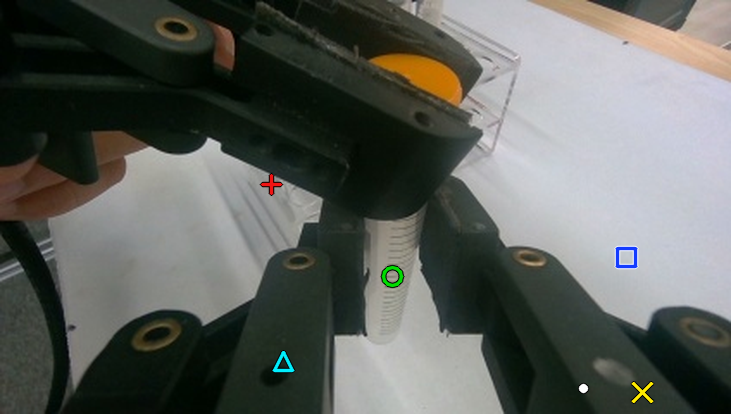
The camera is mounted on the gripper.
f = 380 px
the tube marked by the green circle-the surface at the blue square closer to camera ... the tube marked by the green circle
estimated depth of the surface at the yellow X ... 0.044 m
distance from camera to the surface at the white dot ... 0.044 m
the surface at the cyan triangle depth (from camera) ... 0.050 m
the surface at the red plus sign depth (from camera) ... 0.254 m
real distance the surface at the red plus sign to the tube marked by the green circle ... 0.172 m
